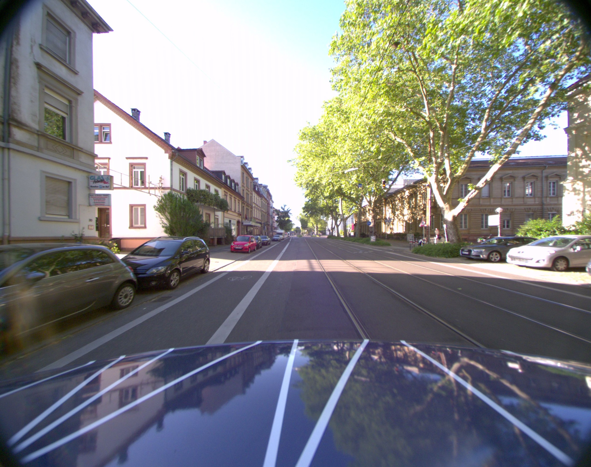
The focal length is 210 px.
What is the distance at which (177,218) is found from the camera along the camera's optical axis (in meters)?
16.4

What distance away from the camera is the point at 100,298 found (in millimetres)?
4177

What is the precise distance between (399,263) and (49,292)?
12.7m

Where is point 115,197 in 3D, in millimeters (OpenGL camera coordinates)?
(-14672, 3126, -16787)

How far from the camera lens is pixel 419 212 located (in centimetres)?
3644

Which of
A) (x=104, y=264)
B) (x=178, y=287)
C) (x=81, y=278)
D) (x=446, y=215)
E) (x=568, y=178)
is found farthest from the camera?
(x=568, y=178)

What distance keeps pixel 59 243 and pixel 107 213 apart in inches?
425

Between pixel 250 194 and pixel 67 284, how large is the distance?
44000 mm

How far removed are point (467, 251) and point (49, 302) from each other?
16.3 metres

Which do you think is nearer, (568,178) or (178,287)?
(178,287)

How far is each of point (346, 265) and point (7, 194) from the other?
13.7 meters

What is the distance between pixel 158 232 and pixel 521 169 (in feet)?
143

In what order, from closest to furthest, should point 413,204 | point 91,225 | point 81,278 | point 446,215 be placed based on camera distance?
point 81,278 < point 91,225 < point 446,215 < point 413,204

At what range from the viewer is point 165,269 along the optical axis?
618cm

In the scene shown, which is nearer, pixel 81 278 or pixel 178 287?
pixel 81 278

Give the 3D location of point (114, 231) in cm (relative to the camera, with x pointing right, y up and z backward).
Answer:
(-1482, 37, -1685)

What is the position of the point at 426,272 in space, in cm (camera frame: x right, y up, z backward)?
(544, -154, -870)

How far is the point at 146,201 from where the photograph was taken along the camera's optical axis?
55.1 ft

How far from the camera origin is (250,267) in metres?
11.0

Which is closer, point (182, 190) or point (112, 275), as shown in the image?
point (112, 275)

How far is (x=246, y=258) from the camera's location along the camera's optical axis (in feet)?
51.0

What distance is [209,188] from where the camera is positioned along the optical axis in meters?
24.7

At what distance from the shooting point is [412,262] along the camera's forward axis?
1180cm
